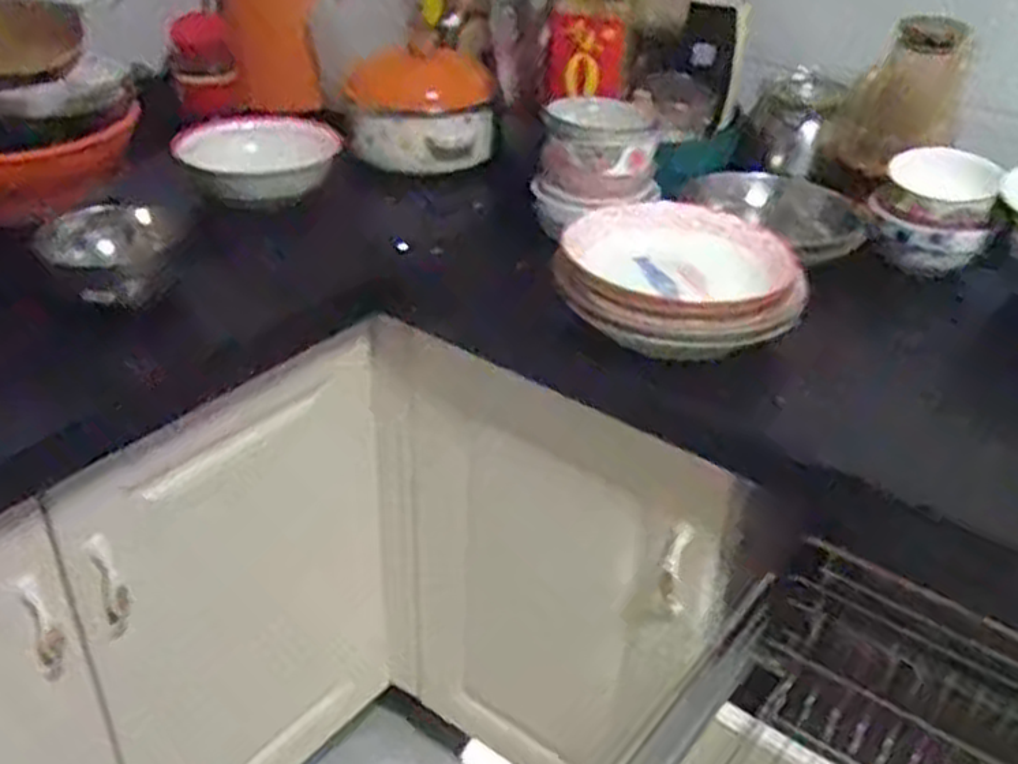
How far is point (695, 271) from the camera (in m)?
0.822
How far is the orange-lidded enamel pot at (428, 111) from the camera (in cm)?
115.4
